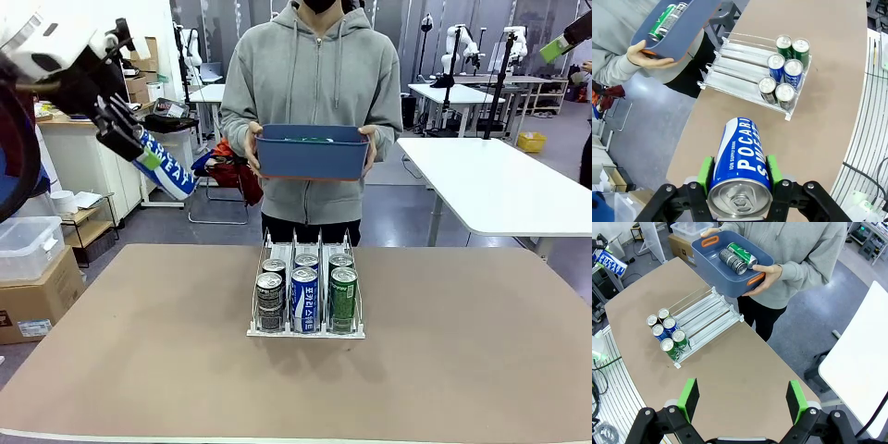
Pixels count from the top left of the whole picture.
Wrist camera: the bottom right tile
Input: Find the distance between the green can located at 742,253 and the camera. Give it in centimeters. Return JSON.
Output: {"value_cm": 56.0}
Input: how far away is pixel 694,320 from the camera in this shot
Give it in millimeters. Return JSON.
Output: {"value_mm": 772}
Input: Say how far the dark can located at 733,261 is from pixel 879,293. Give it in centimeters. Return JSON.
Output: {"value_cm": 126.8}
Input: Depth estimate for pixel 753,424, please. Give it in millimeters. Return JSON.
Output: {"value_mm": 602}
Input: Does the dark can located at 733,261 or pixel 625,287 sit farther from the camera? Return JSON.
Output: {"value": "pixel 625,287"}
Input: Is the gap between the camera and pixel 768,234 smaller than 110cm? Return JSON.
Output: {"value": true}
